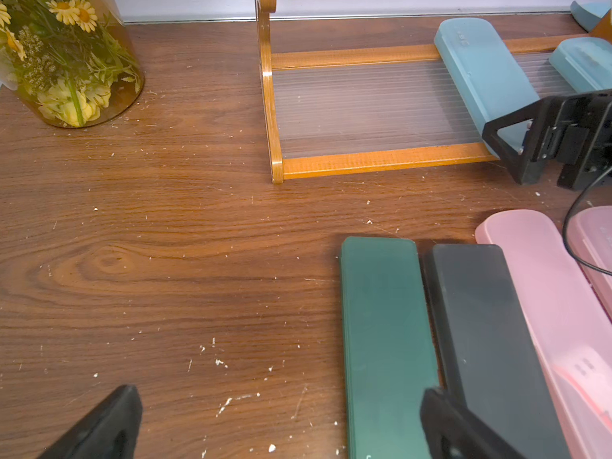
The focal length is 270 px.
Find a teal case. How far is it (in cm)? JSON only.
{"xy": [390, 358], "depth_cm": 21.4}
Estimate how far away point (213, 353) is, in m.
0.237
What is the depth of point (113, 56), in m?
0.311
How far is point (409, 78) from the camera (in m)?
0.369
